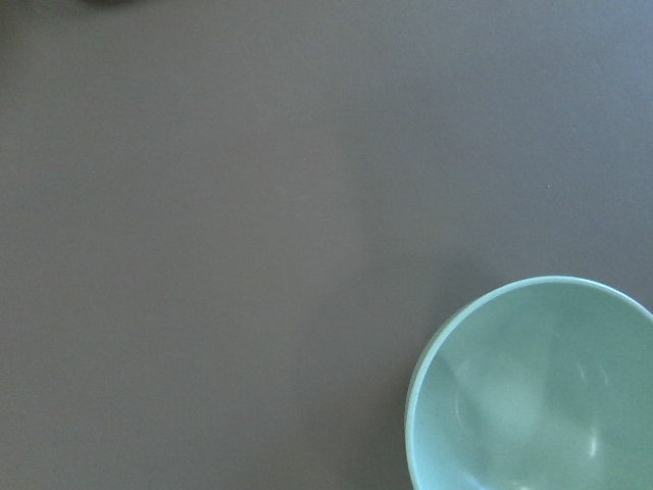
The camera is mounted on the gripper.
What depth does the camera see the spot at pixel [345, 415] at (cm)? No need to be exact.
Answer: The spot at pixel [345, 415] sits about 25 cm away.
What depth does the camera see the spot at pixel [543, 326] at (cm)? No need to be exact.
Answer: The spot at pixel [543, 326] sits about 25 cm away.
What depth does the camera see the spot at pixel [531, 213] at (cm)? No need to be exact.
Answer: The spot at pixel [531, 213] sits about 26 cm away.
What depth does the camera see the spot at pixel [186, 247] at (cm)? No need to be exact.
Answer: The spot at pixel [186, 247] sits about 25 cm away.
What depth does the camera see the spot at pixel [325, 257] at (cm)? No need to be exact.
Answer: The spot at pixel [325, 257] sits about 25 cm away.
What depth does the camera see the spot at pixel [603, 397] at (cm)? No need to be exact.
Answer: The spot at pixel [603, 397] sits about 25 cm away.
